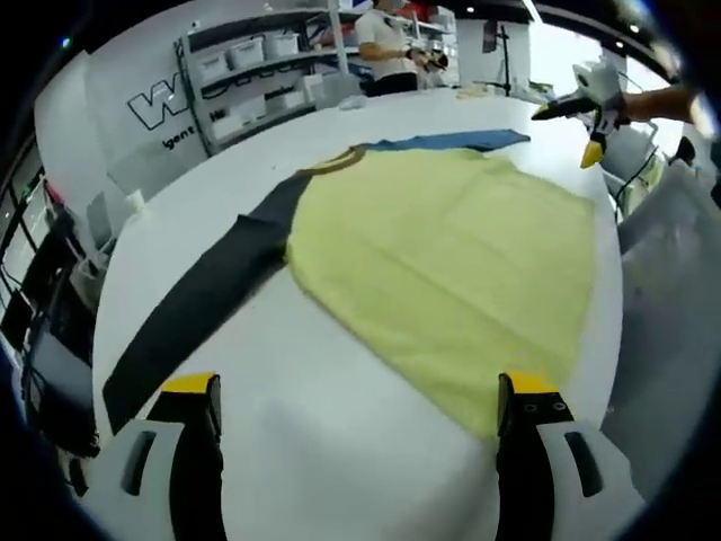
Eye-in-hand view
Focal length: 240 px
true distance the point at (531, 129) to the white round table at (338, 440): 0.865 metres
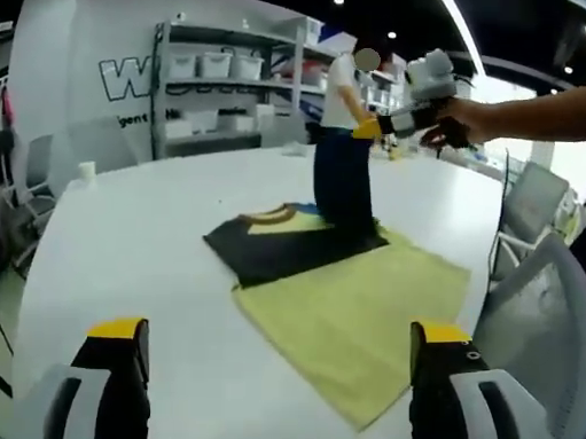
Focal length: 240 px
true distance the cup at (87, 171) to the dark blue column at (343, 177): 0.854 metres
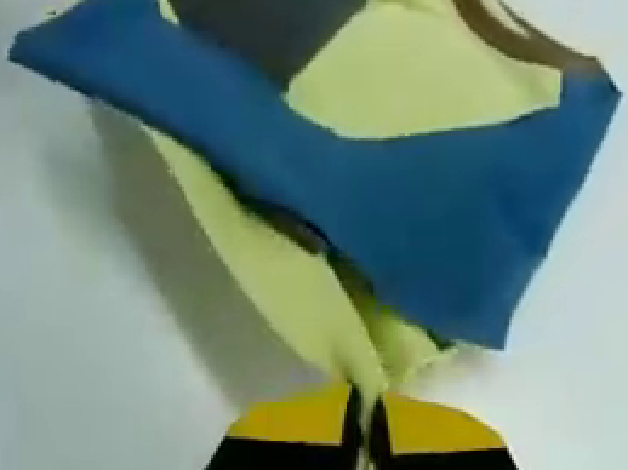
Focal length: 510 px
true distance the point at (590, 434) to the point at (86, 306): 0.257 metres
